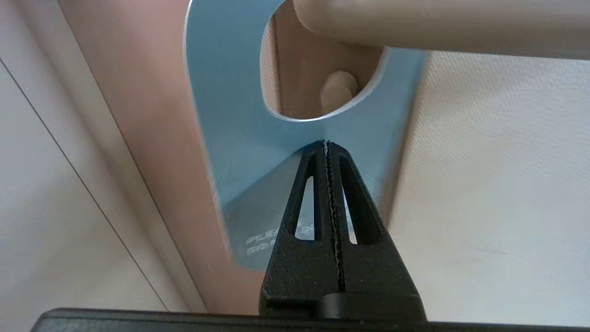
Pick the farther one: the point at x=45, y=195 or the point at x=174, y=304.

the point at x=174, y=304

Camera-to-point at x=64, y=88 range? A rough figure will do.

41 cm or so.

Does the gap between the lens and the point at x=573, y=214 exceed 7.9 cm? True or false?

True.

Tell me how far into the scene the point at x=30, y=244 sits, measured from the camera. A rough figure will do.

Maybe 39 cm.

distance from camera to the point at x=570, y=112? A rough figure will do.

14 cm, roughly.

